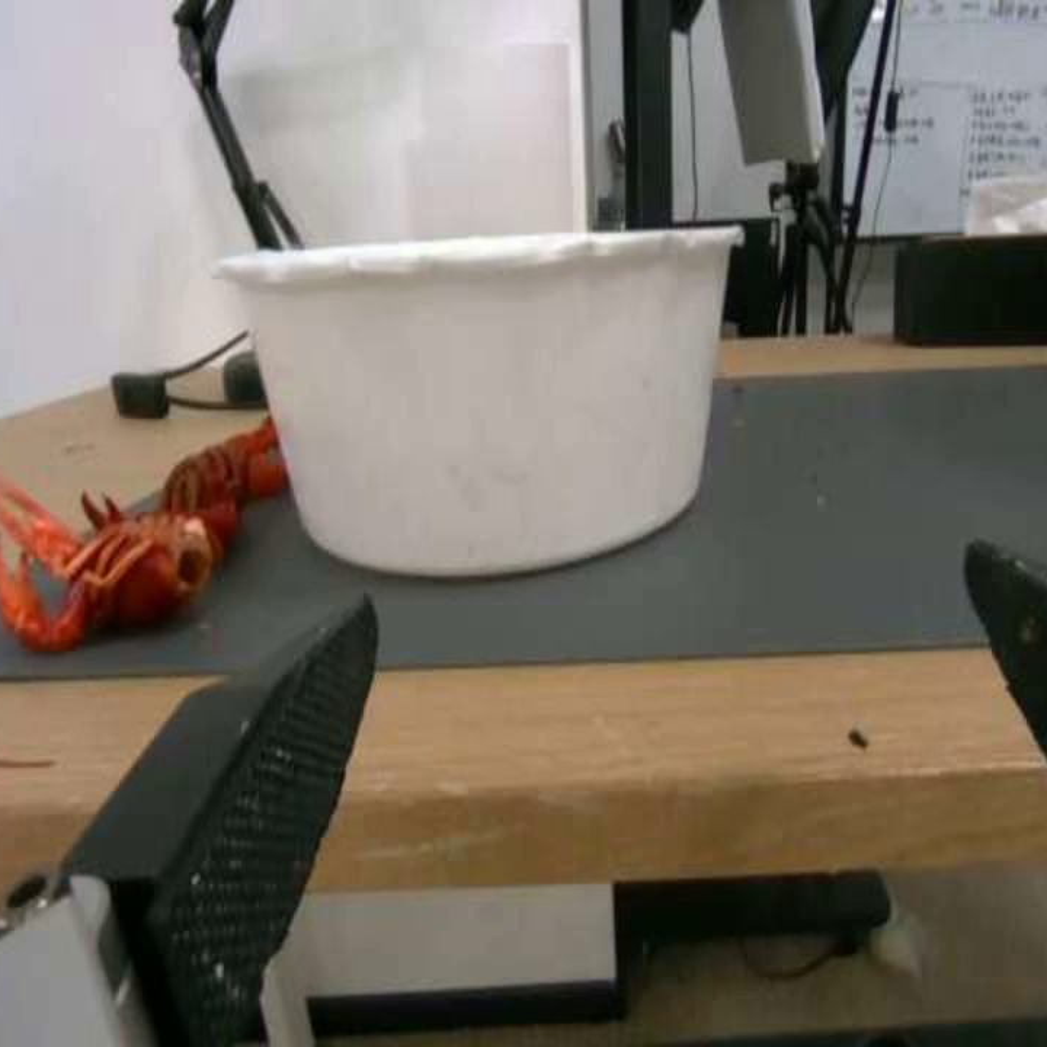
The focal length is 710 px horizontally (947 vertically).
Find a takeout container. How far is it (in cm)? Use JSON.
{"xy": [489, 404], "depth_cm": 23.8}
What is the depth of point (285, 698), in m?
0.088
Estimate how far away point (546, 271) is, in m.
0.223
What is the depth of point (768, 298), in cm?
256.3
